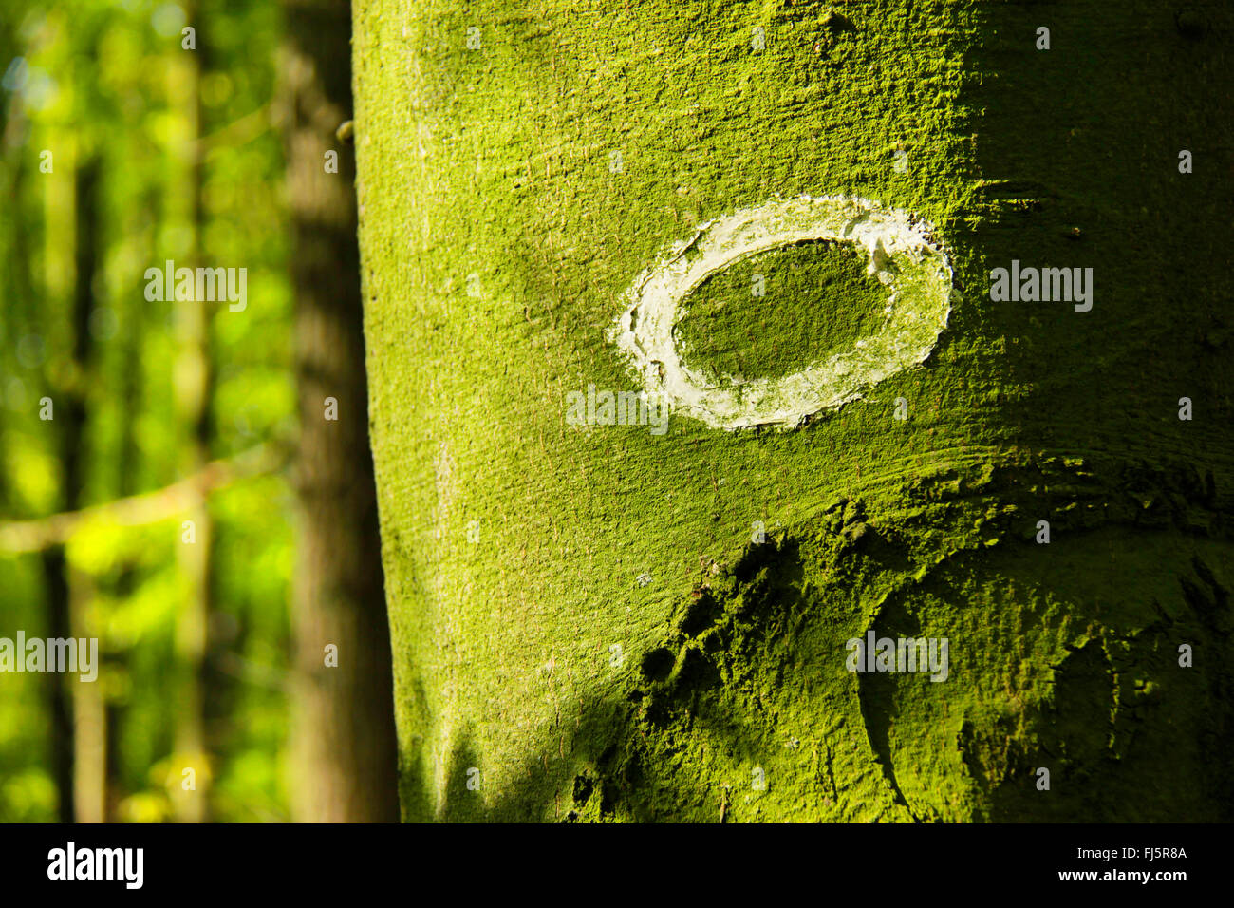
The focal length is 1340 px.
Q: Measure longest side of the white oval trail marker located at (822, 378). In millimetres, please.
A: Around 125 mm.
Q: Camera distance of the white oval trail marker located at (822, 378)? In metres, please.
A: Around 0.491 m.
